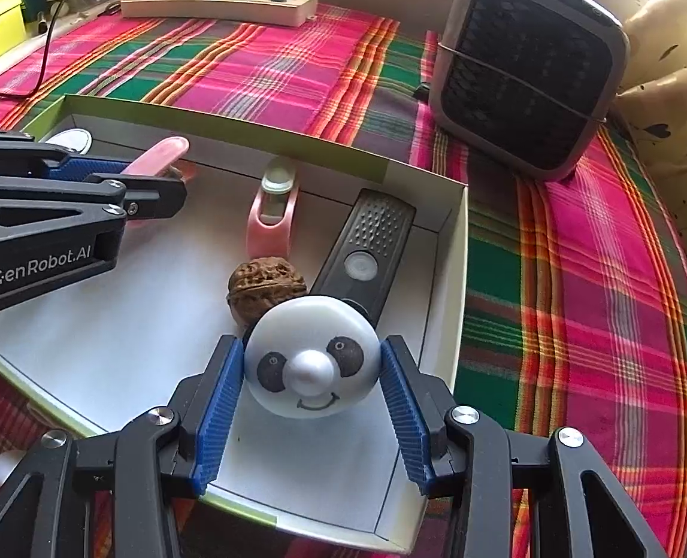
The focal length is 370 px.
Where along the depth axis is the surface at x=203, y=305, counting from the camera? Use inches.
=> Depth: 5.6 inches.
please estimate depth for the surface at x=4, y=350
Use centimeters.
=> Depth: 11.0 centimeters.
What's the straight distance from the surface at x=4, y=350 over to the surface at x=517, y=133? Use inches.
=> Looks like 12.0 inches.
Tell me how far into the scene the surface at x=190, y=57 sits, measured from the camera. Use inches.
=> 10.1 inches, roughly.
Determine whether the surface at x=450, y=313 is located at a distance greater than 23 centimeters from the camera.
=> no
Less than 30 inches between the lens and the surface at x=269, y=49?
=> yes
